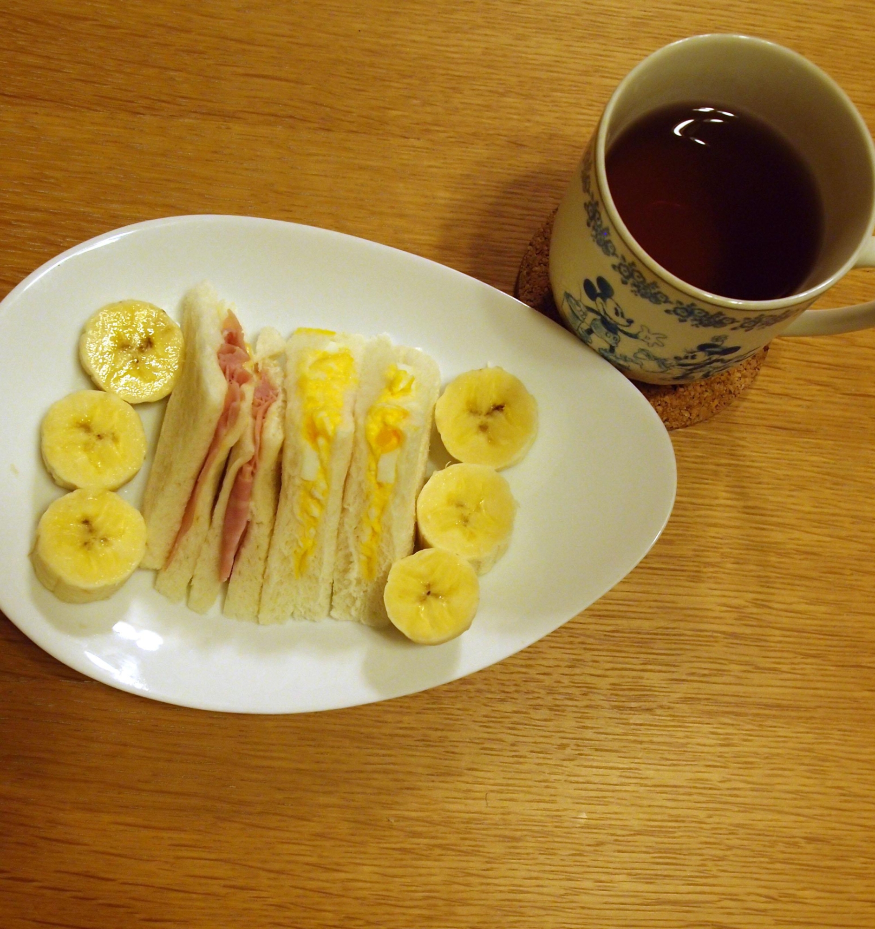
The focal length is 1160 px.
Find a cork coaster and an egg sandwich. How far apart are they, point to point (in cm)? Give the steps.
Cork coaster: at (656, 394), depth ≈ 41.2 cm
Egg sandwich: at (288, 468), depth ≈ 39.0 cm
Offset across the image ≈ 13.0 cm
Depth offset = 41.2 - 39.0 = 2.2 cm
Straight-line distance = √(offset across the image² + depth offset²) = √(13.0² + 2.2²) = 13.2 cm
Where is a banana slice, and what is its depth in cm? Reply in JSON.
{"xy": [87, 545], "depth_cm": 37.2}
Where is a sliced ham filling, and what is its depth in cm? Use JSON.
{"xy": [228, 412], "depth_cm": 38.6}
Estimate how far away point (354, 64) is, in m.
0.435
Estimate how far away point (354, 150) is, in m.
0.430
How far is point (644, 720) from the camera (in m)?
0.406
